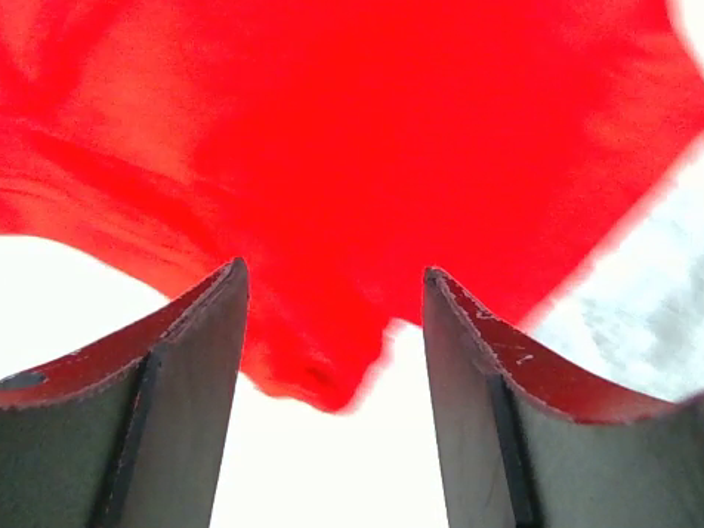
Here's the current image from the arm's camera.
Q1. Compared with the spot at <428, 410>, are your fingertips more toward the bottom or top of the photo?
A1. top

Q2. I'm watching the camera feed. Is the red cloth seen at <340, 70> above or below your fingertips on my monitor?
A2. above

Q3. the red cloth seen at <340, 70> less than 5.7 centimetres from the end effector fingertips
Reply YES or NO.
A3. NO

